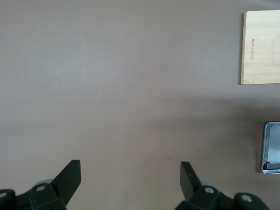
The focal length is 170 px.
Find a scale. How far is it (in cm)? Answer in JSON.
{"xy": [271, 146], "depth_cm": 60.2}
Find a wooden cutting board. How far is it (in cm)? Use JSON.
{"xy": [262, 47], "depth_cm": 58.2}
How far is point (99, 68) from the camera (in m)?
0.588
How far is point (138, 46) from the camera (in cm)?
58.1
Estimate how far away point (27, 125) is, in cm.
61.2
